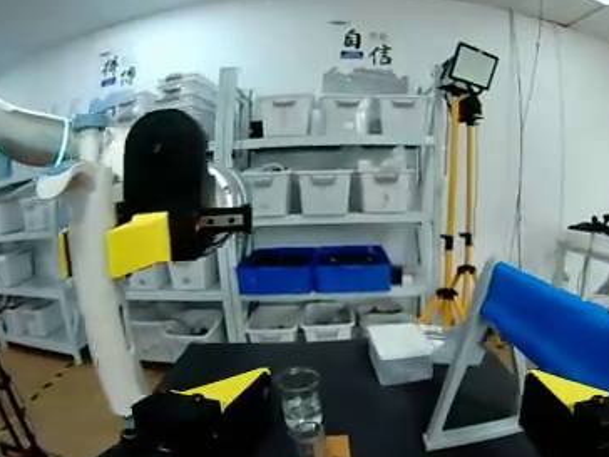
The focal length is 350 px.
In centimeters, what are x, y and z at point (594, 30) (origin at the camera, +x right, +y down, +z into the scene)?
(239.3, -188.9, 198.0)

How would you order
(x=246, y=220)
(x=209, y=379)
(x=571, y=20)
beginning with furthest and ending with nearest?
1. (x=571, y=20)
2. (x=209, y=379)
3. (x=246, y=220)

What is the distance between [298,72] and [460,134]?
48.08 inches

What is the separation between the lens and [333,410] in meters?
0.523

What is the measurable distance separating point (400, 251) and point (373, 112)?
1.013m

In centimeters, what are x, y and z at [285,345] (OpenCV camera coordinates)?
(-5.3, 26.6, 78.9)

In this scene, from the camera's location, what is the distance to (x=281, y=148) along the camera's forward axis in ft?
7.486

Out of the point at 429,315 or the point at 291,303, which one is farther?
the point at 291,303

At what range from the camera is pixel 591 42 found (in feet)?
6.854

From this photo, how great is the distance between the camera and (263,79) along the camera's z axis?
236.8cm

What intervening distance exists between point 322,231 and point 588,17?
2.836m

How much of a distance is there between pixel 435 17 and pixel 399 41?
37.4 cm

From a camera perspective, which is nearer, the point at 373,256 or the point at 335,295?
the point at 335,295

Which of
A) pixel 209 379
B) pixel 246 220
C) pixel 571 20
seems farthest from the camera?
pixel 571 20

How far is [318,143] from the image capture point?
1837mm

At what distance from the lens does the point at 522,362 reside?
0.367 metres

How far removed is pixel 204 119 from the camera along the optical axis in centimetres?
207.9

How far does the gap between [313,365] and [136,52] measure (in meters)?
2.835

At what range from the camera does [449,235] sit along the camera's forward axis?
1714 millimetres

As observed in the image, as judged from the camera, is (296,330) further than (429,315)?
Yes

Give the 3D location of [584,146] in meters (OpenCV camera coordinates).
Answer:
(2.274, -0.755, 2.211)

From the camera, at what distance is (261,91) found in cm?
237.8

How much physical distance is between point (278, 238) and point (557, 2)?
9.265 feet
